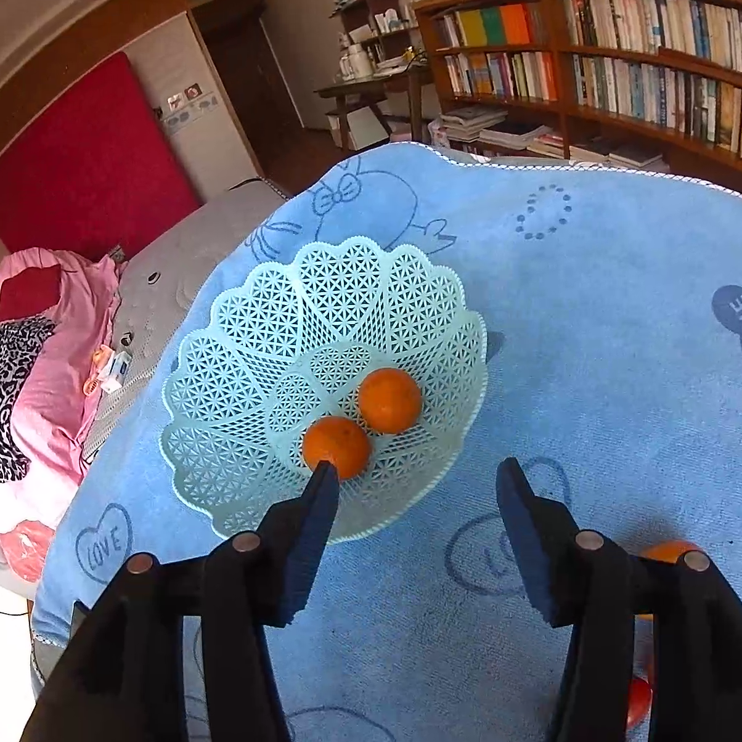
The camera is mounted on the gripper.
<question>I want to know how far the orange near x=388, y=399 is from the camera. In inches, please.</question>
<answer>Its depth is about 8.6 in.</answer>
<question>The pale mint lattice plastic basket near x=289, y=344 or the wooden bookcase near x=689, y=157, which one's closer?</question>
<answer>The closer one is the pale mint lattice plastic basket.</answer>
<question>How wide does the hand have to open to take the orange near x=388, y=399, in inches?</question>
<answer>Just about 1.5 in.</answer>
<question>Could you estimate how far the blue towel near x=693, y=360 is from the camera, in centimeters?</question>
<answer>Roughly 20.5 cm.</answer>
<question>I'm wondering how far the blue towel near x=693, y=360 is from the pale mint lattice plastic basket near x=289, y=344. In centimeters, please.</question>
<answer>Around 29.7 cm, point to point.</answer>
